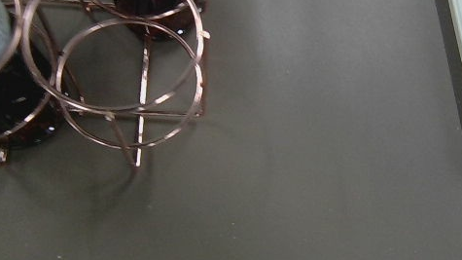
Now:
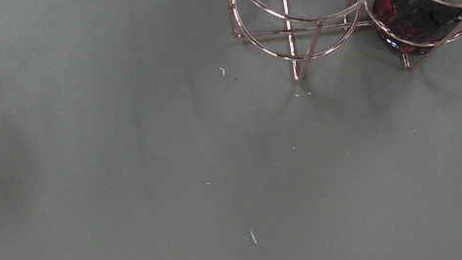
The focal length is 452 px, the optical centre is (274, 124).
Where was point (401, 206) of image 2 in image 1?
out of view
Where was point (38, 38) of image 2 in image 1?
out of view
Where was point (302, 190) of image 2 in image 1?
out of view
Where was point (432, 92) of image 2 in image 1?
[28, 193]
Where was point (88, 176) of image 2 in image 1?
out of view
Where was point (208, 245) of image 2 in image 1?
out of view
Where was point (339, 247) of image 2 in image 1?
out of view
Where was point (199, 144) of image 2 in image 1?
out of view
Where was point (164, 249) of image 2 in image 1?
out of view
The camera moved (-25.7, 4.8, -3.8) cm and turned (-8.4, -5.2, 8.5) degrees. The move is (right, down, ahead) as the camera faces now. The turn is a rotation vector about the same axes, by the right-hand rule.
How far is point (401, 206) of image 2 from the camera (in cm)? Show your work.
Match in image 1: out of view, so can't triangulate
Estimated depth ≈ 34.0 cm
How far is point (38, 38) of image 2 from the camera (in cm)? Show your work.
Match in image 1: out of view, so can't triangulate
Estimated depth ≈ 35.4 cm
